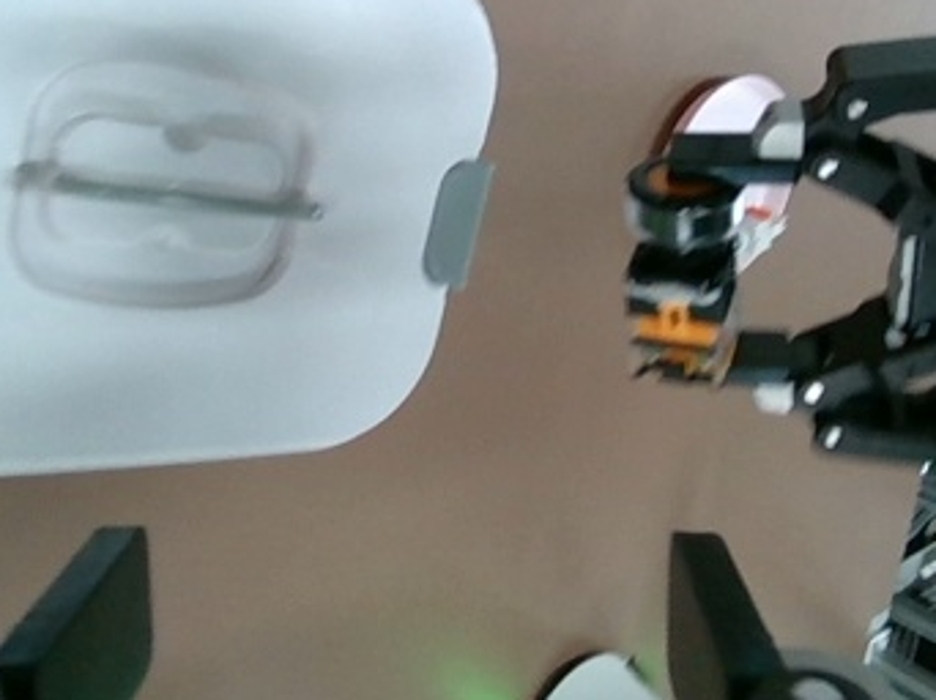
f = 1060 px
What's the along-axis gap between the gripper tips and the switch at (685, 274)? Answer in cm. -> About 16.9 centimeters along the axis.
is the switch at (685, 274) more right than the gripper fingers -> yes
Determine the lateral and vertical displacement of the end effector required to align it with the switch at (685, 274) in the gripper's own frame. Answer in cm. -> The gripper should go 7.6 centimeters right and 2.5 centimeters up.
